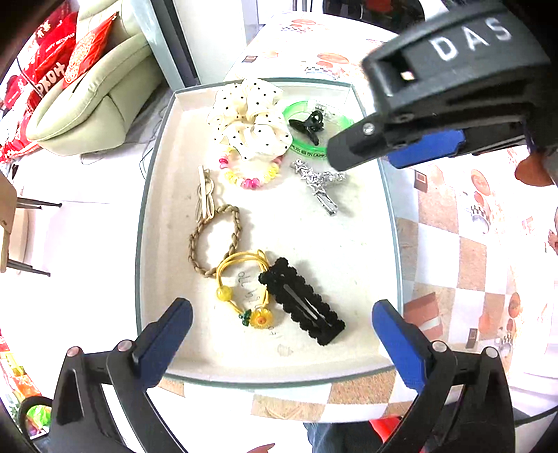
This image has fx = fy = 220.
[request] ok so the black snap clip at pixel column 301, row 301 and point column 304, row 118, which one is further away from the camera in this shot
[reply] point column 304, row 118
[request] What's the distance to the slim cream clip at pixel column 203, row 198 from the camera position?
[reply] around 187 millimetres
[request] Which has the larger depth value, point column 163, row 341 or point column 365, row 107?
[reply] point column 365, row 107
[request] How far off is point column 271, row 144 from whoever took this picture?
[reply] around 175 millimetres
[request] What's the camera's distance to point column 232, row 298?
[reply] around 174 millimetres
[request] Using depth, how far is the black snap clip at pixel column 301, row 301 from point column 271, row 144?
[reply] around 135 millimetres
